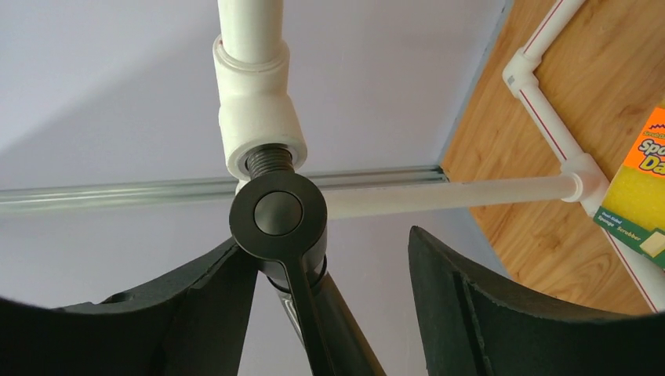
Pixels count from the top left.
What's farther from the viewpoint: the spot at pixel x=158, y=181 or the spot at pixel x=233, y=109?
The spot at pixel x=158, y=181.
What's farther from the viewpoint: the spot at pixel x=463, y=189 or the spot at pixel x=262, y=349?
The spot at pixel x=262, y=349.
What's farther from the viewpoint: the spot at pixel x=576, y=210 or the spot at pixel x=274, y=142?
The spot at pixel x=576, y=210.
